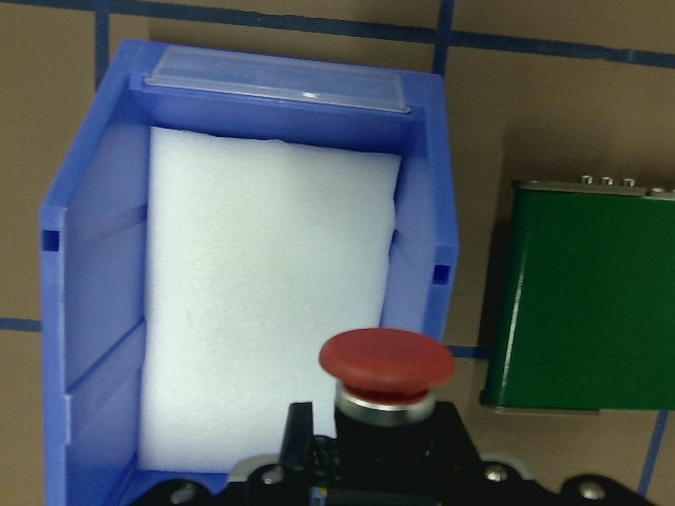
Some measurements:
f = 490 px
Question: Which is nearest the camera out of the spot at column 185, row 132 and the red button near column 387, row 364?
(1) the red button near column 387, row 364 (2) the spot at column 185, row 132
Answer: (1) the red button near column 387, row 364

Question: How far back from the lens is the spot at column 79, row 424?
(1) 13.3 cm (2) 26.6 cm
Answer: (2) 26.6 cm

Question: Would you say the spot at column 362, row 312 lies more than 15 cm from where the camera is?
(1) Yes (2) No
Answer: (1) Yes

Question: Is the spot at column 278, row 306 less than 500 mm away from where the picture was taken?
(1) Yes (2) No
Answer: (1) Yes

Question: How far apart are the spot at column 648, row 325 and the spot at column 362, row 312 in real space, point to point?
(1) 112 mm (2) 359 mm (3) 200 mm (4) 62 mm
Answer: (3) 200 mm

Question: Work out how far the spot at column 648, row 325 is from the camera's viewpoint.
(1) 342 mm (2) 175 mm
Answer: (1) 342 mm

